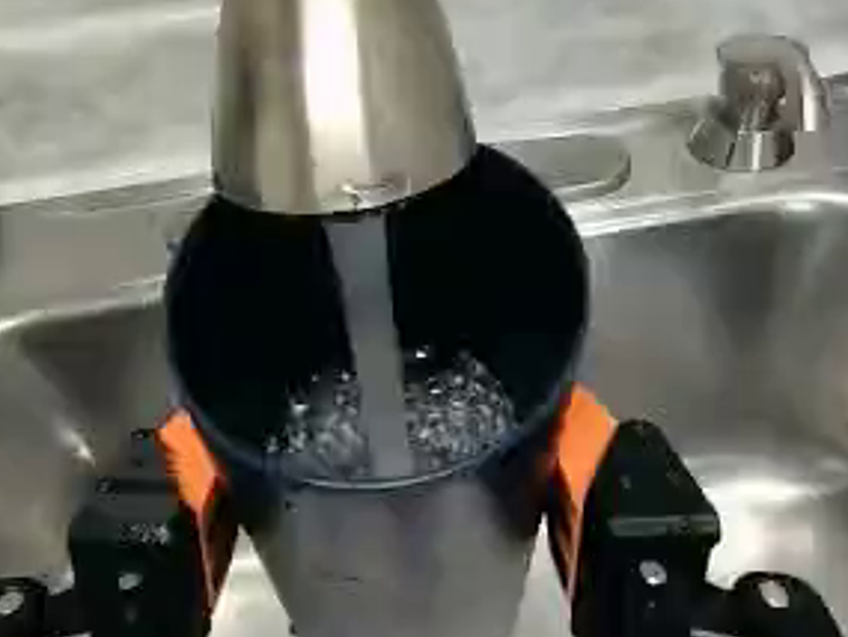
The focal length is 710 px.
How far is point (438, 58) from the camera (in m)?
0.134
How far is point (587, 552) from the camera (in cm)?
13.4
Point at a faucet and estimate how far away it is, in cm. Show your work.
Pixel: (751, 105)
Edges: (746, 170), (786, 39)
Size in the image = √((786 - 746)² + (170 - 39)²) = 137 px
Real size ≈ 7.1 cm
Distance from the camera = focal length · real size / size in the image = 710 · 7.1 / 137 = 36.8 cm
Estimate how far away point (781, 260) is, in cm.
37.7
